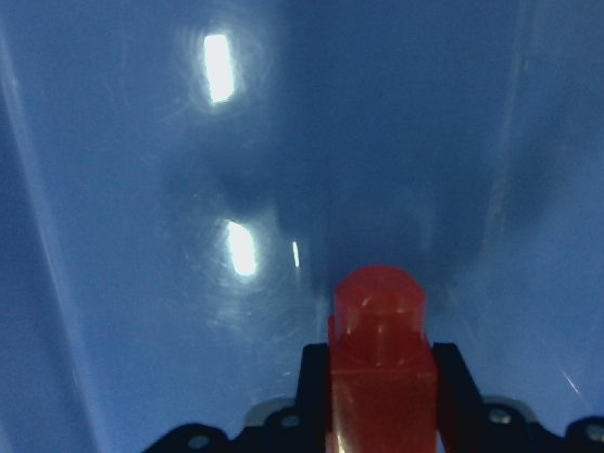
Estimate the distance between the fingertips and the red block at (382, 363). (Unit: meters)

0.025m

